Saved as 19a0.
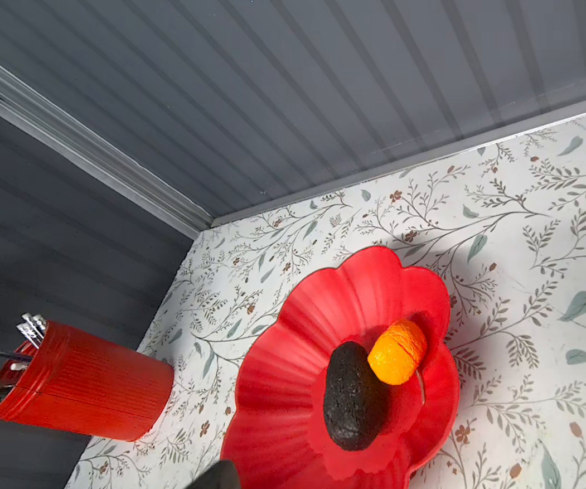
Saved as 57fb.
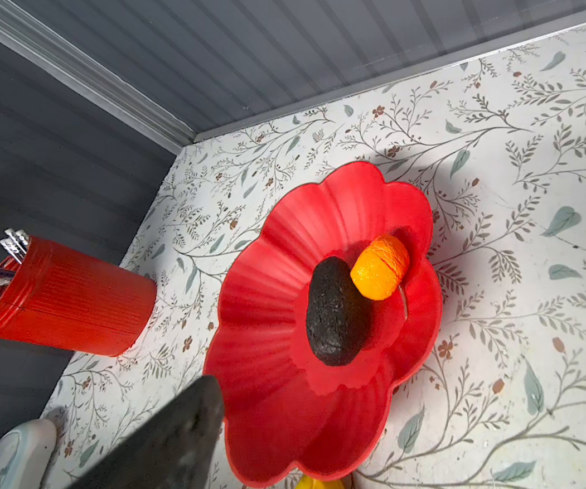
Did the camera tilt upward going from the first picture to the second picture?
no

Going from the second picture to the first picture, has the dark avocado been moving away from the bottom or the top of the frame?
the top

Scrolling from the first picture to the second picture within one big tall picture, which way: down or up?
down

